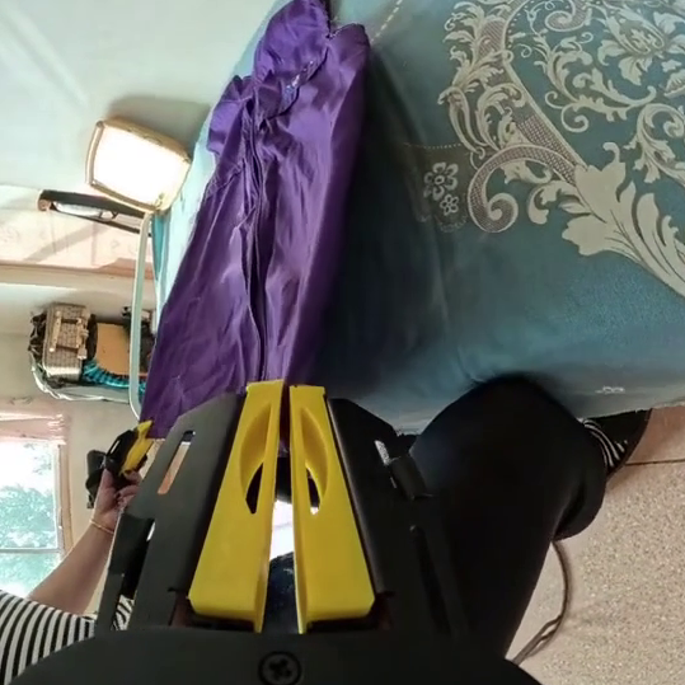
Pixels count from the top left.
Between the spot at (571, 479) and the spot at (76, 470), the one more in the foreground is the spot at (571, 479).
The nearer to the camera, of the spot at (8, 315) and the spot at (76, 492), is the spot at (8, 315).
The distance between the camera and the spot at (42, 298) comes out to two hundred twenty-three centimetres.
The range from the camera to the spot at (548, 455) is twenty-seven centimetres.
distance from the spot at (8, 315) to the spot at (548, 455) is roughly three hundred eighty-one centimetres
